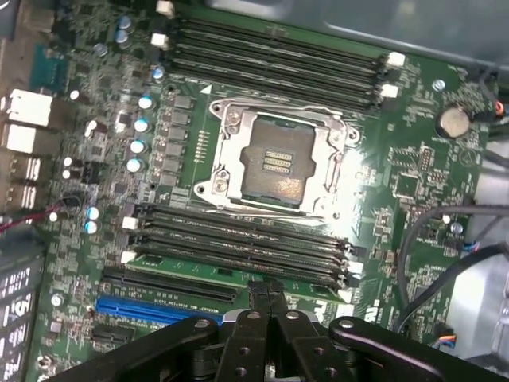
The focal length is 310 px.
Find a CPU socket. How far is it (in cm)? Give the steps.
Location: (278, 158)
Edge pixels: (216, 153), (340, 167)
Apparent size = √((340 − 216)² + (167 − 153)²) = 125 px
True size ≈ 8.4 cm
Distance = focal length × true size / apparent size = 310 × 8.4 / 125 = 20.8 cm
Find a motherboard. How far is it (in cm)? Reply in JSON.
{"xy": [221, 151], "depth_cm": 21.0}
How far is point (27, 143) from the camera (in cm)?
18.0
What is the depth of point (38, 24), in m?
0.181
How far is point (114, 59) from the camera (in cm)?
20.7
